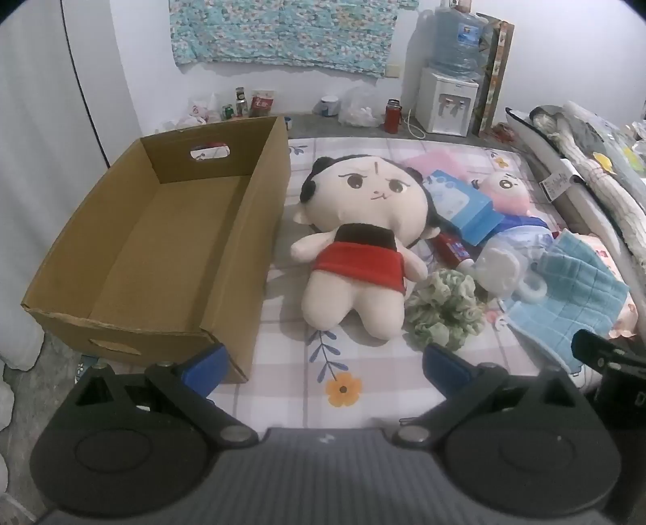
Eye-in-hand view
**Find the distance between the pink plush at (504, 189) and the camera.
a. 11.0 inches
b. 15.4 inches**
b

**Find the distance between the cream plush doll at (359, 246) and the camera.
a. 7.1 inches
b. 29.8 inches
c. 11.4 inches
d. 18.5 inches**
c

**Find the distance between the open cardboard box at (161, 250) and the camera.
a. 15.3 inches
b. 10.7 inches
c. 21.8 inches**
a

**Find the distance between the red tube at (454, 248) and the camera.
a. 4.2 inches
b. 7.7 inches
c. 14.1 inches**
c

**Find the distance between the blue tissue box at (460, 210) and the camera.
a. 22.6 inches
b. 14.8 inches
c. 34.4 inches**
b

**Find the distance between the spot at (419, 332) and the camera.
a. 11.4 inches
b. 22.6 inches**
a

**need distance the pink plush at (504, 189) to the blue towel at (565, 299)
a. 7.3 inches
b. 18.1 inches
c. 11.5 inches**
a

